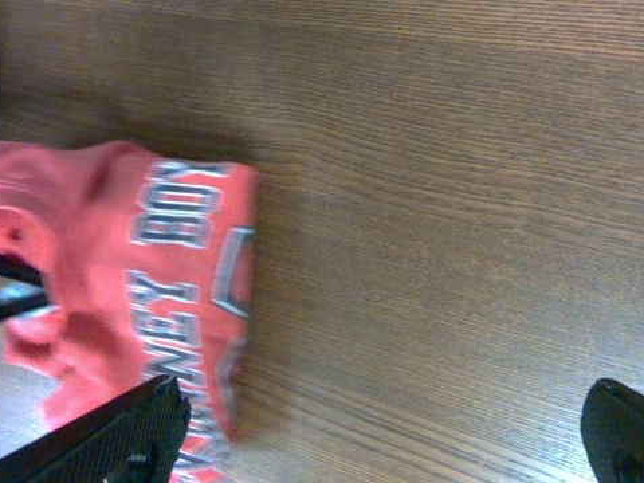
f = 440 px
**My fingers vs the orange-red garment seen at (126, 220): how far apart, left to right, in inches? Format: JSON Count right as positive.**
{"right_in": -6.8}

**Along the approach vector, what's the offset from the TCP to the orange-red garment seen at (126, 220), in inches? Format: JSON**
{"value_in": 7.7}

